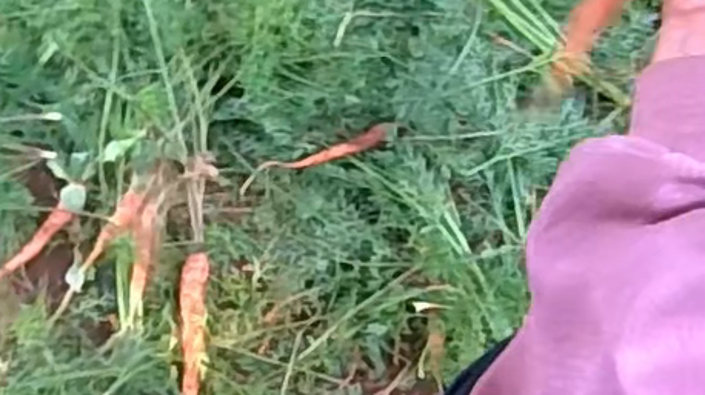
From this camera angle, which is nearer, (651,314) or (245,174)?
(651,314)

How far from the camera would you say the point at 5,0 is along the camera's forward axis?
2.787ft

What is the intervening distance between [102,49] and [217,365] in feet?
0.984

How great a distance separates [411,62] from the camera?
2.566 ft

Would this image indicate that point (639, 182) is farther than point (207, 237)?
No

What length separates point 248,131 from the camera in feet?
2.699

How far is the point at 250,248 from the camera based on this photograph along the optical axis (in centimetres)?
81.1

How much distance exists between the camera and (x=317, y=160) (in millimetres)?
803

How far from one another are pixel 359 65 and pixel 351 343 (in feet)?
0.786

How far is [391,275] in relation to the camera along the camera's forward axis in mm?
781

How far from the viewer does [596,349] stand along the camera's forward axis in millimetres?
349

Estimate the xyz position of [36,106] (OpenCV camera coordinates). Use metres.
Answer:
(-0.283, -0.081, 0.818)

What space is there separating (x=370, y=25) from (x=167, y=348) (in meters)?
0.331

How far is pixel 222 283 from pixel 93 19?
26.7 centimetres

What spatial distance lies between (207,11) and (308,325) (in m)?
0.287

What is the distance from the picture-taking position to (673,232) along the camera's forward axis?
0.346 m

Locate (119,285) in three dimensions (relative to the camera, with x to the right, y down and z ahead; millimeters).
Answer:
(-202, 76, 791)

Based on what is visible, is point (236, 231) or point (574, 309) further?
point (236, 231)

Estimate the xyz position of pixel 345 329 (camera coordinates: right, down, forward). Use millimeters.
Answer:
(-6, 112, 776)

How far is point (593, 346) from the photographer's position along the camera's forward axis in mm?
351

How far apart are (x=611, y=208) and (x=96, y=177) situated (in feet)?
1.823
